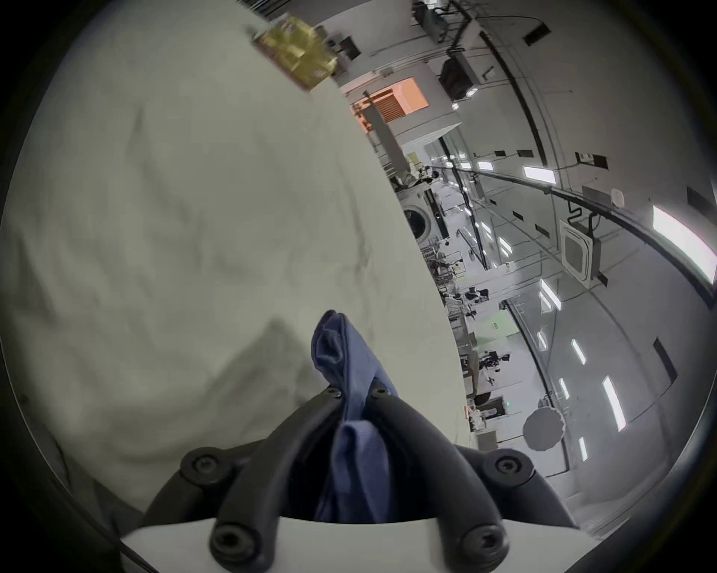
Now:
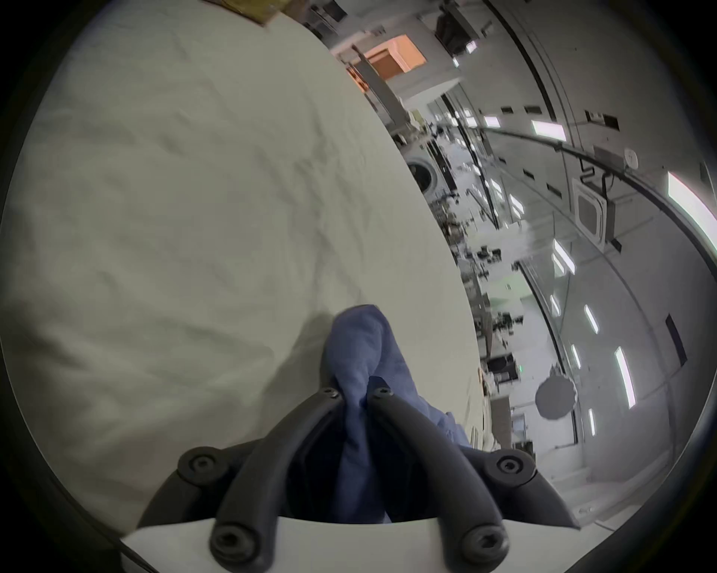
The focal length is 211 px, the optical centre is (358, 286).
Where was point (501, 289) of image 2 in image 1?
[488, 328]
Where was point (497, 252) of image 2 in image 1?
[485, 292]
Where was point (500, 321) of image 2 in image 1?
[486, 359]
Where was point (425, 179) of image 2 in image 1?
[419, 225]
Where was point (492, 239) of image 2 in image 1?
[480, 279]
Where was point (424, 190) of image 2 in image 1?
[417, 236]
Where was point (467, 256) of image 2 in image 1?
[455, 296]
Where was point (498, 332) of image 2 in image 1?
[485, 370]
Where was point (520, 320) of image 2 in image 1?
[506, 358]
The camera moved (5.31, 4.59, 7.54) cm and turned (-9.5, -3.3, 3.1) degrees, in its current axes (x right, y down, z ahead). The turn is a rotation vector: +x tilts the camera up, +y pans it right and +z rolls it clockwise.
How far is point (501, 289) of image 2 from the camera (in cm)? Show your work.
Match in image 1: (488, 328)
Lens distortion: too large to triangulate
Depth by eye: about 507.9 cm
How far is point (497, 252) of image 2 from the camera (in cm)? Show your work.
Match in image 1: (485, 292)
Lens distortion: too large to triangulate
Depth by eye: about 455.3 cm
